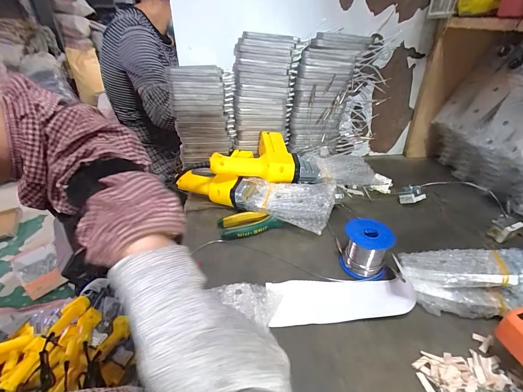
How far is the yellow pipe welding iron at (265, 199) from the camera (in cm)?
53.7
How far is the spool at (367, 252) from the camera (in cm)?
40.0
